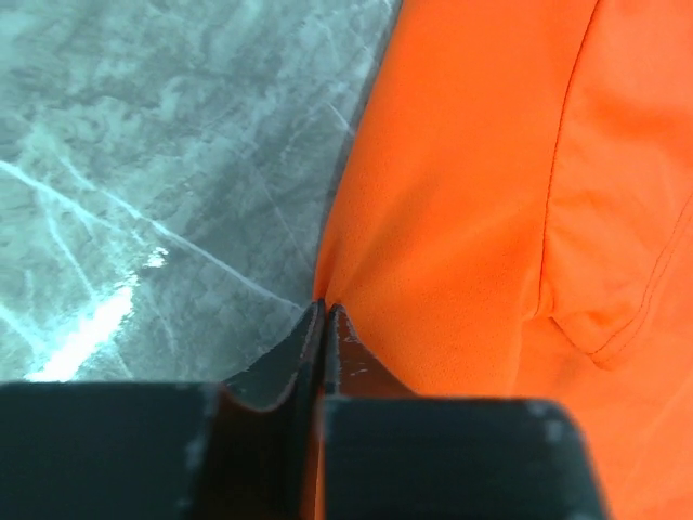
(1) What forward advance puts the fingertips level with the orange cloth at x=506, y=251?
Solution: 0.028 m.
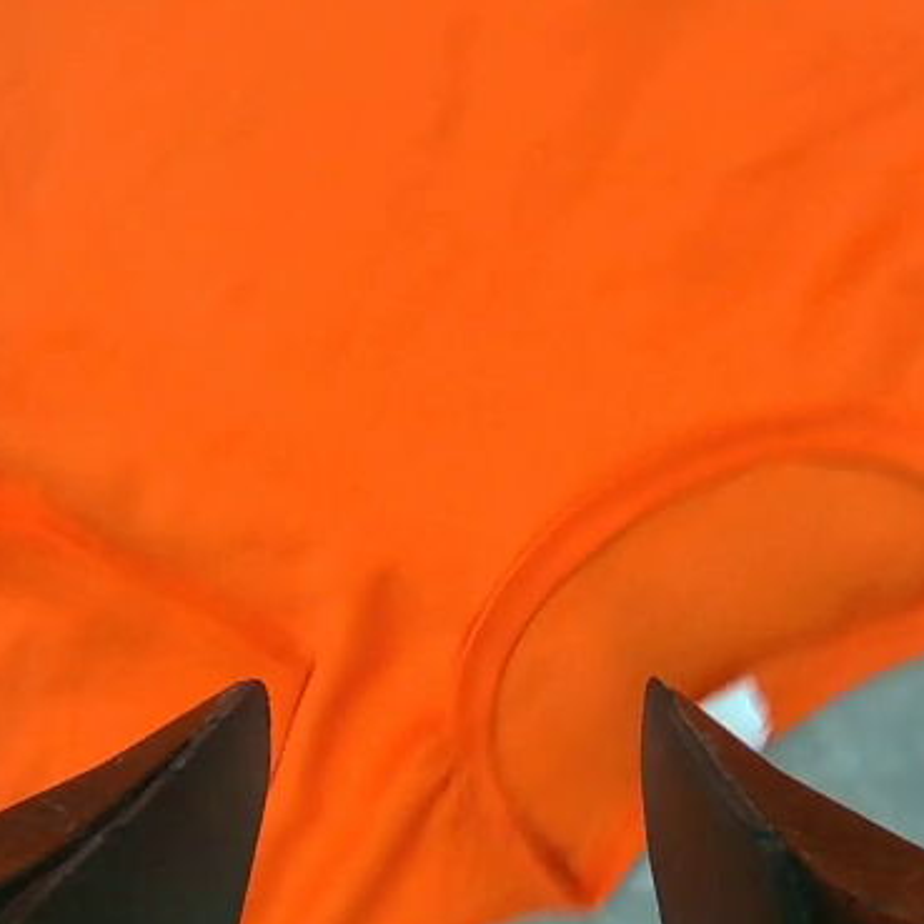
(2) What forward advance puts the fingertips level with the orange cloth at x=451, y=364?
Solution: 0.133 m.
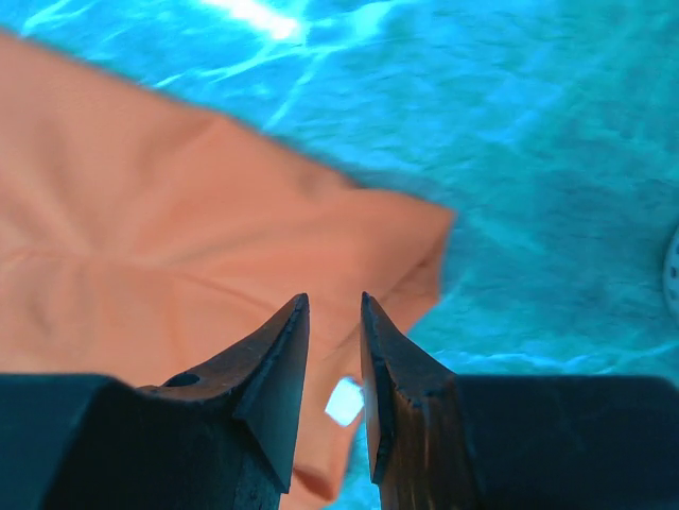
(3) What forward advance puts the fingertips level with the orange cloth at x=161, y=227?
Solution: 0.065 m.
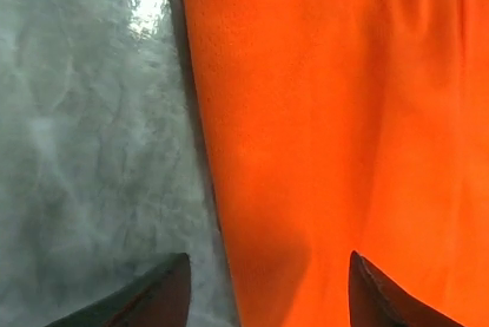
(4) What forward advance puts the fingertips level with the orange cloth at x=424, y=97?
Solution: 0.056 m.
